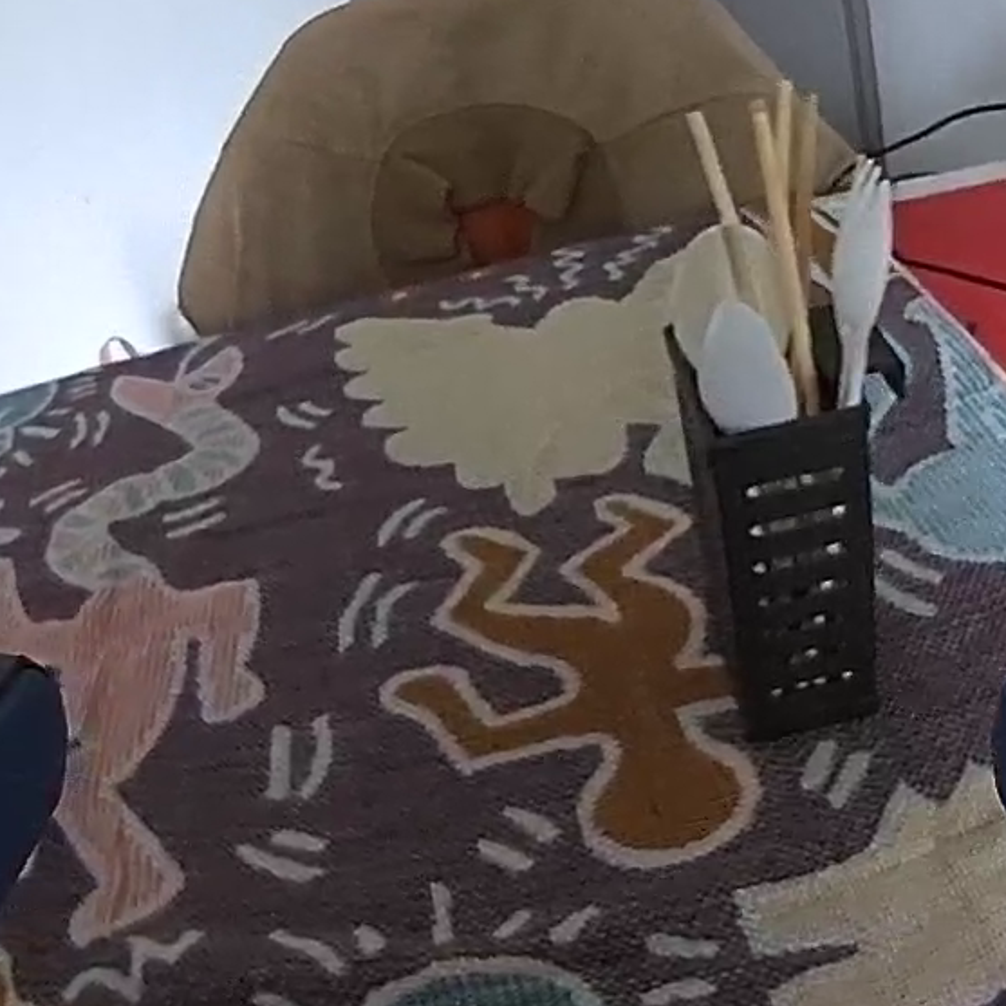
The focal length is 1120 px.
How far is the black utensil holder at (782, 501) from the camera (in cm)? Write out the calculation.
True size: about 5.0 cm
Edges: (700, 541), (871, 513)
Size in pixels = sqrt((871 - 700)^2 + (541 - 513)^2) = 173 px
Depth = focal length * true size / size in pixels = 1120 * 5.0 / 173 = 32.4 cm
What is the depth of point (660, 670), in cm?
38.5
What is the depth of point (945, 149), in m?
1.675
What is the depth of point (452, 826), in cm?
34.0
